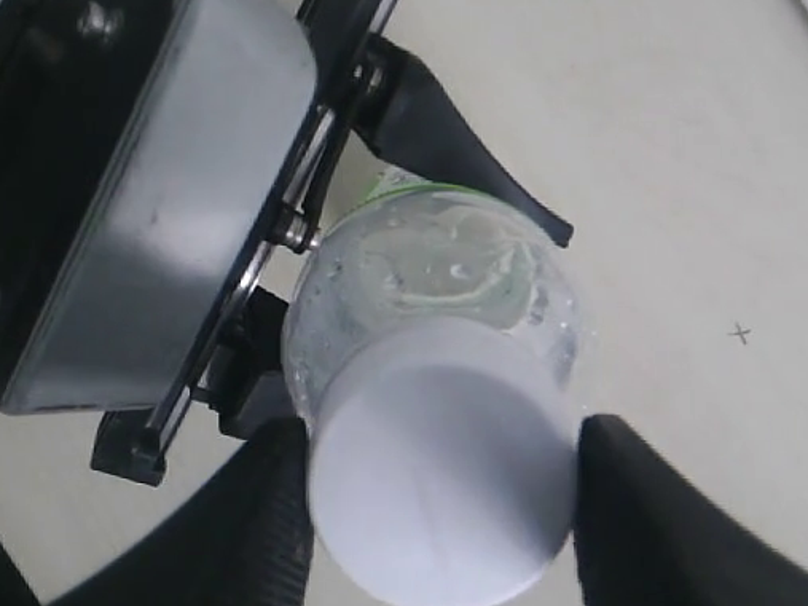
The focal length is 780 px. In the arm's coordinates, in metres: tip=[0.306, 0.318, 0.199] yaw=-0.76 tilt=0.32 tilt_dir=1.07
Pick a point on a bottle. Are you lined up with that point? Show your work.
Bottle: at (434, 334)
Where the gripper would land: (447, 476)
Error right in the image ≈ -0.003 m
Error up in the image ≈ 0.022 m
Image right, in the arm's axes = (cos(yaw), sin(yaw)) = (cos(-0.76), sin(-0.76)) = (0.725, -0.689)
Image up, in the arm's axes = (-sin(yaw), cos(yaw)) = (0.689, 0.725)
Move = error right · image right + error up · image up = -0.003 · (0.725, -0.689) + 0.022 · (0.689, 0.725) = (0.013, 0.018) m
Goal = tip + move = (0.306, 0.318) + (0.013, 0.018) = (0.319, 0.336) m
Distance to move = √(0.013² + 0.018²) = 0.022 m
Lined up (within 0.02 m)? 0.022 ≥ 0.02, so no
